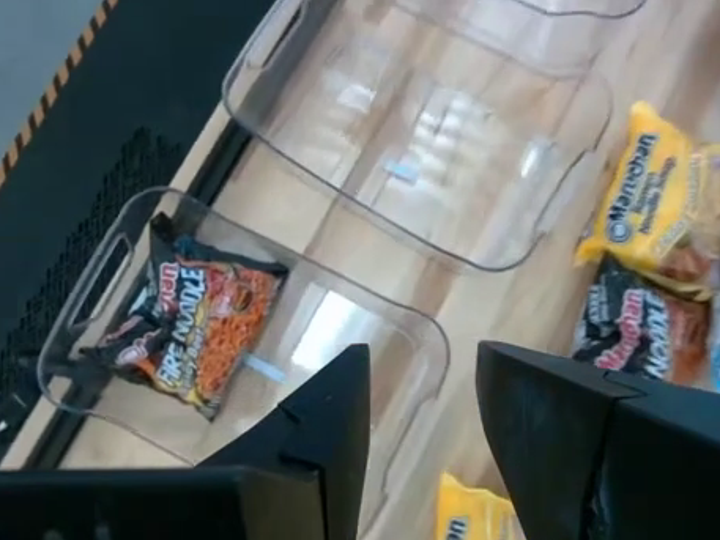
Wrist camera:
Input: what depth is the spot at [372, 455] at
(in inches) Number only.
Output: 17.1
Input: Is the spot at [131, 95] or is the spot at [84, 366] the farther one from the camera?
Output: spot at [131, 95]
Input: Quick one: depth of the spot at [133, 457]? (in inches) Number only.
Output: 17.5
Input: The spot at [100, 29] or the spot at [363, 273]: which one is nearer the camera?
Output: spot at [363, 273]
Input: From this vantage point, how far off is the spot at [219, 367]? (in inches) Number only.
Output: 16.4
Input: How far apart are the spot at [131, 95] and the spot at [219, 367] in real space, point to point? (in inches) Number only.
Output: 43.4
